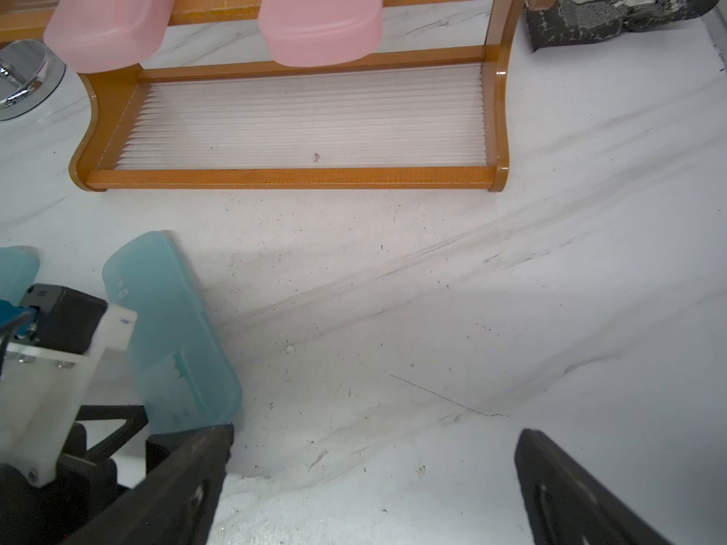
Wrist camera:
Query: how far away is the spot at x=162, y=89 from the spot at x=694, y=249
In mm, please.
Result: The distance is about 663 millimetres.
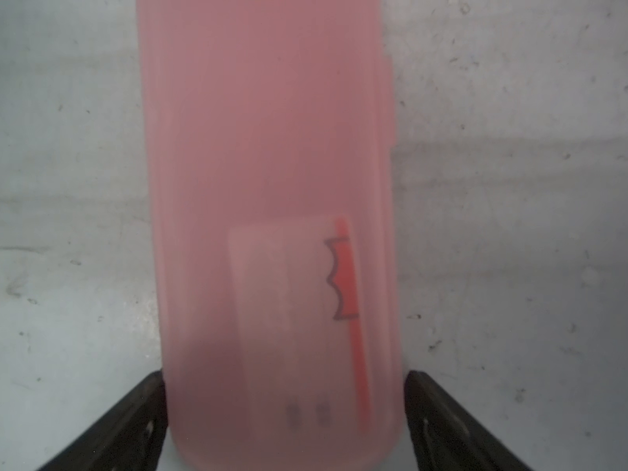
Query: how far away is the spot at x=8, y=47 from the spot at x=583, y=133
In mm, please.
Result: The distance is about 209 millimetres.
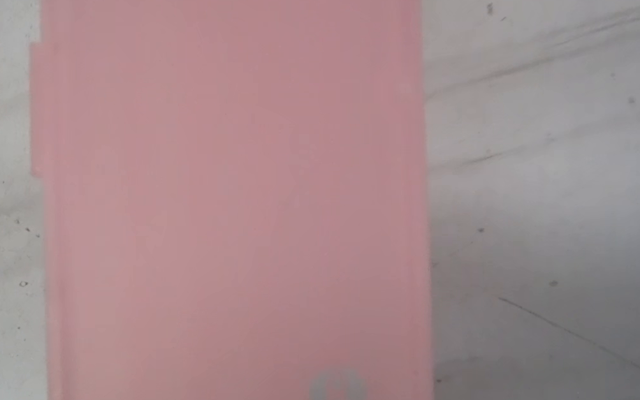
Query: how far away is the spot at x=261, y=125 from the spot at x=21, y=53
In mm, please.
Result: The distance is about 195 millimetres.
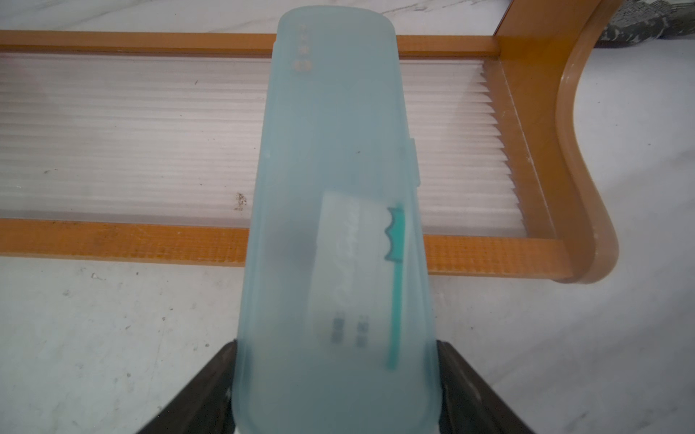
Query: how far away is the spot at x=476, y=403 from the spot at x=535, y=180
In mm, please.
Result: The distance is about 140 millimetres.
